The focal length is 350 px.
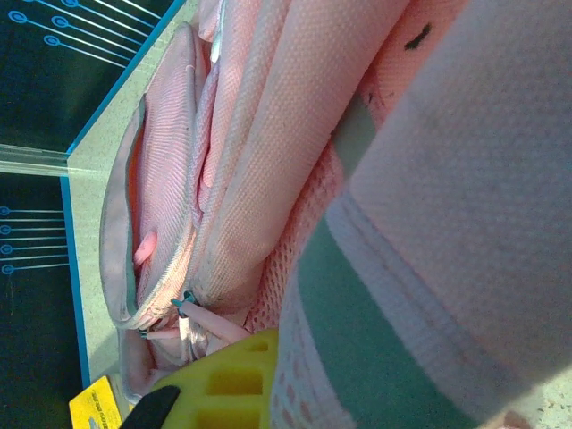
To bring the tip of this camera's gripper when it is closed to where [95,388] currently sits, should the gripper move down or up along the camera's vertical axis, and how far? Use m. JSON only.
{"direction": "down", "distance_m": 0.223}

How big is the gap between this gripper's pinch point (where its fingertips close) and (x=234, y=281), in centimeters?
3.6

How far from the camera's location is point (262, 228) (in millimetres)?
109

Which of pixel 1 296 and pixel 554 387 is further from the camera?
pixel 1 296

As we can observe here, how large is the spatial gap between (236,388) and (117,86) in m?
0.593

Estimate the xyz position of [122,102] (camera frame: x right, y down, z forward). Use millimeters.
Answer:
(-239, -169, 506)

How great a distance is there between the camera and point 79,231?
0.628m

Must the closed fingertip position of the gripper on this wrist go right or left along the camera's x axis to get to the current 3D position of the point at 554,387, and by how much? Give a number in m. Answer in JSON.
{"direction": "right", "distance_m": 0.131}

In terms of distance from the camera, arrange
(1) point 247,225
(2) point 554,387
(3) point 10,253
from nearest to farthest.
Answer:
(1) point 247,225 → (2) point 554,387 → (3) point 10,253

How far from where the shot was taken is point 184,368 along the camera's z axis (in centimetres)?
7.0

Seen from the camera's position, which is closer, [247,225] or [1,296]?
[247,225]

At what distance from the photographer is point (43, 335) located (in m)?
0.627

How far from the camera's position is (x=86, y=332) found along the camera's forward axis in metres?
0.602

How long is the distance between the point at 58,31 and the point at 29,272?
432mm

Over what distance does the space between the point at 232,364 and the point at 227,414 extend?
0.044 feet

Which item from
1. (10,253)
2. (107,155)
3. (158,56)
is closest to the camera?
(158,56)

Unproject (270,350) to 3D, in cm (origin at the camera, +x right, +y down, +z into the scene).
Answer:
(-0.4, 2.9, 7.7)

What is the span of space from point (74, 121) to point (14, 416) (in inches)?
19.95

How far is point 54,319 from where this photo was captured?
648mm

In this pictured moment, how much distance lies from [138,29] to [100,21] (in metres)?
0.046

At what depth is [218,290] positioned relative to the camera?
0.400 feet

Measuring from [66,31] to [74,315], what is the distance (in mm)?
500

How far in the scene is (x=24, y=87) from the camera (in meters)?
0.526

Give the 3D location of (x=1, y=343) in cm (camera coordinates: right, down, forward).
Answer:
(-48.2, 21.2, 58.4)

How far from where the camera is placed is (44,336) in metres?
0.627

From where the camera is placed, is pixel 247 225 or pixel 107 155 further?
pixel 107 155

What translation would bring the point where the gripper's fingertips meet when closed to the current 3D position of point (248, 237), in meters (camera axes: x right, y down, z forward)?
(-0.013, -0.029, 0.017)
